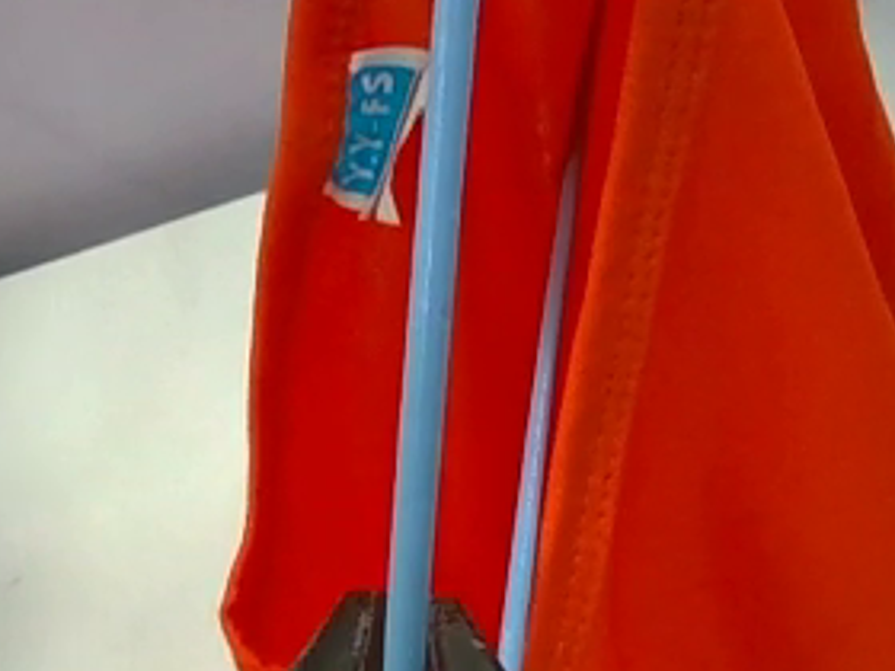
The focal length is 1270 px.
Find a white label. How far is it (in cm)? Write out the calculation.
Position in the image: (378, 132)
Edge pixels: (361, 216), (394, 50)
Apparent size = √((394 − 361)² + (216 − 50)²) = 169 px
Real size ≈ 2.5 cm
Depth = focal length × real size / apparent size = 1270 × 2.5 / 169 = 18.8 cm
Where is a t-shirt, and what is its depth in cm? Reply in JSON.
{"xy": [759, 420], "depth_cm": 21.0}
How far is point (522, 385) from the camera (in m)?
0.200
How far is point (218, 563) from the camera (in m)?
0.558
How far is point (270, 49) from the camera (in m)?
0.720
